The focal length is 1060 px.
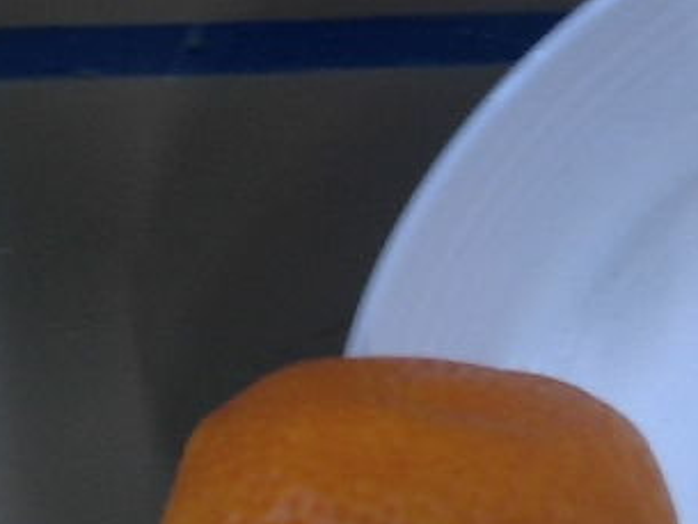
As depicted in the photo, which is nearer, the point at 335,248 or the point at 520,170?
the point at 520,170

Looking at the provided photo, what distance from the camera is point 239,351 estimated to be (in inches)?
8.81

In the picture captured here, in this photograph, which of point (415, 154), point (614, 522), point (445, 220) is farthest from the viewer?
point (415, 154)

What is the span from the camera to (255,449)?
0.431 ft

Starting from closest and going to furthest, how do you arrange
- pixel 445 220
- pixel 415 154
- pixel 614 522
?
pixel 614 522 → pixel 445 220 → pixel 415 154

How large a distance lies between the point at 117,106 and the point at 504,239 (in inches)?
3.06

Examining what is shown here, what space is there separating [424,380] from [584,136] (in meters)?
0.07

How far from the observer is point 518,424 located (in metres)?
0.13

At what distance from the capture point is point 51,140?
0.669 feet

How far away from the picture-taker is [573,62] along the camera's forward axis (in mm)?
179

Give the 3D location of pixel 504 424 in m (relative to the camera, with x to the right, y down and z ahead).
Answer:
(0.019, 0.020, 0.133)

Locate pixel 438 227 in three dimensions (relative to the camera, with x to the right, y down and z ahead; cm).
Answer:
(1.6, -0.6, 19.1)

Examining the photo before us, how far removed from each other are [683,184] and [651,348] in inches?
1.48

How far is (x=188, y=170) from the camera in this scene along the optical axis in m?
0.21

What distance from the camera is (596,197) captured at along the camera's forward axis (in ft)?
0.67

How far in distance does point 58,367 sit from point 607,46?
0.13m

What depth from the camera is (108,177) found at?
0.681 feet

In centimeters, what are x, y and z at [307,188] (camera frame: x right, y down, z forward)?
(-0.8, -1.4, 21.1)

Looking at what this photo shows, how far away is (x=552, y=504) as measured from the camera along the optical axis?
0.12 meters

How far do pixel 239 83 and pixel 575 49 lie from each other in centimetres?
6.3

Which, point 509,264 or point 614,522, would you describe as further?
point 509,264

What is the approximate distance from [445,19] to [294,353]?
0.246ft

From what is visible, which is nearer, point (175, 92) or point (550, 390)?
point (550, 390)
